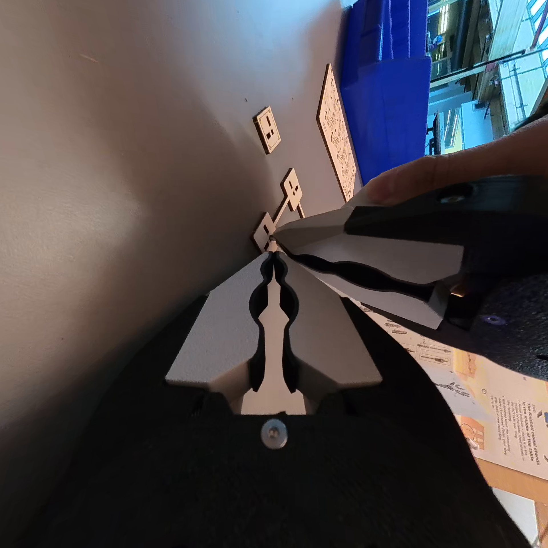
Question: I need to know which of point <535, 367> and point <489, 431> is farther from the camera. Use a full sentence.
Answer: Of point <535, 367> and point <489, 431>, the one farther from the camera is point <489, 431>.

Question: From this vantage point, how far off is point <372, 260>? Use a full sentence.
Answer: From the look of it, point <372, 260> is 10.0cm from the camera.

Question: Give me the range from the camera to point <190, 192>. Use a full sentence.
Answer: Seen from the camera, point <190, 192> lies at a depth of 10.3cm.

Question: depth of point <54, 347>
Tell me briefly.
Answer: The estimated depth of point <54, 347> from the camera is 6.4cm.

Question: Point <243, 27> vs point <531, 227>: is the first one farther from the camera?
Answer: Yes

Question: Judging from the image, how far is point <372, 260> from point <243, 27>? Tell me briefly.
Answer: Going straight from point <372, 260> to point <243, 27> covers 15.4cm.

